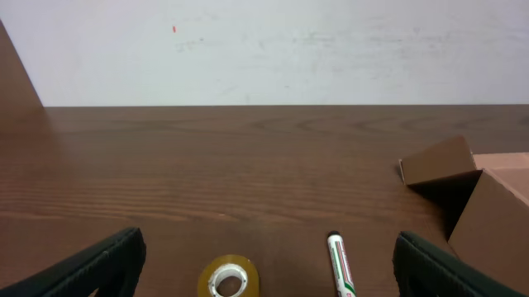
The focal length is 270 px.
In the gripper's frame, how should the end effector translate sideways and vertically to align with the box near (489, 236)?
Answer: Right by 18.8 centimetres and down by 9.3 centimetres.
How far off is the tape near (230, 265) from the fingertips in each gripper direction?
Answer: Left by 3.4 centimetres, down by 13.7 centimetres and forward by 10.7 centimetres.
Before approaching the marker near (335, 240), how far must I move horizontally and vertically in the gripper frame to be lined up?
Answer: Right by 7.0 centimetres and down by 13.4 centimetres.
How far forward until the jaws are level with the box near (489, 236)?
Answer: 9.8 centimetres.
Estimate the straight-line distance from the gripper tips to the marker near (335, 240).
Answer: 20.3 centimetres.
